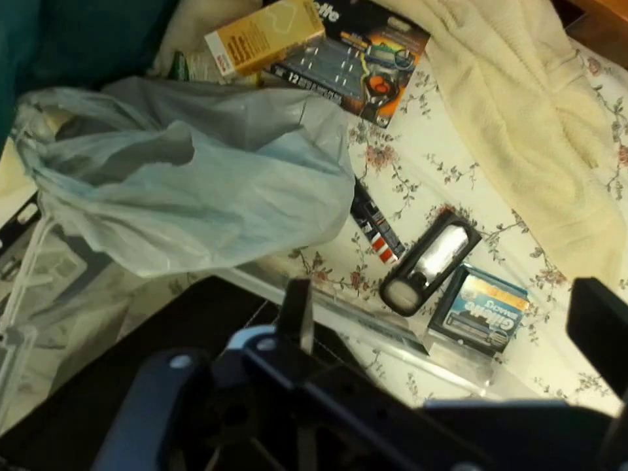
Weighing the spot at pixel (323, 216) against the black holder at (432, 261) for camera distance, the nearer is the spot at pixel (323, 216).
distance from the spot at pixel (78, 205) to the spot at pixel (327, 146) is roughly 27.6 centimeters
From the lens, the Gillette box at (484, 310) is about 61.2 centimeters away.
